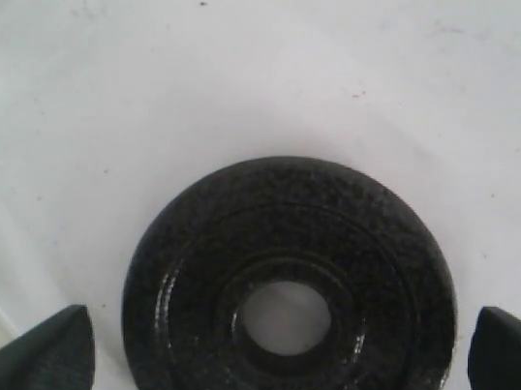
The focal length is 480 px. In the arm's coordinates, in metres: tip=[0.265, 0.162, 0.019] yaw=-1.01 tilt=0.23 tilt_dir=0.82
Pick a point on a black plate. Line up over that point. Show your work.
Black plate: at (386, 281)
Where the gripper would land: (289, 308)
Error right in the picture: about 0.026 m
Error up in the picture: about 0.013 m
Picture right, in the arm's axes = (cos(yaw), sin(yaw)) = (cos(-1.01), sin(-1.01)) = (0.532, -0.847)
Picture up, in the arm's axes = (-sin(yaw), cos(yaw)) = (0.847, 0.532)
Move = error right * picture right + error up * picture up = 0.026 * (0.532, -0.847) + 0.013 * (0.847, 0.532) = (0.025, -0.015) m
New position = tip + move = (0.265, 0.162) + (0.025, -0.015) = (0.290, 0.147) m
Length of the move = sqrt(0.025^2 + (-0.015)^2) = 0.029 m
Lined up before moving (within 0.02 m)? 0.029 >= 0.02, so no
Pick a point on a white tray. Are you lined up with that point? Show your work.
White tray: at (271, 78)
Where the gripper would land: (289, 308)
Error right in the picture: about -0.007 m
Error up in the picture: about 0.067 m
Picture right, in the arm's axes = (cos(yaw), sin(yaw)) = (cos(-1.01), sin(-1.01)) = (0.532, -0.847)
Picture up, in the arm's axes = (-sin(yaw), cos(yaw)) = (0.847, 0.532)
Move = error right * picture right + error up * picture up = -0.007 * (0.532, -0.847) + 0.067 * (0.847, 0.532) = (0.053, 0.042) m
New position = tip + move = (0.265, 0.162) + (0.053, 0.042) = (0.318, 0.204) m
Length of the move = sqrt(0.053^2 + 0.042^2) = 0.068 m
Lined up (within 0.02 m)? 0.068 >= 0.02, so no
